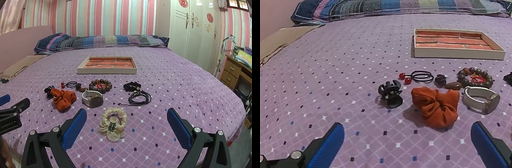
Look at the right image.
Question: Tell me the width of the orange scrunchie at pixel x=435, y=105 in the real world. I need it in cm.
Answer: approx. 7.9 centimeters

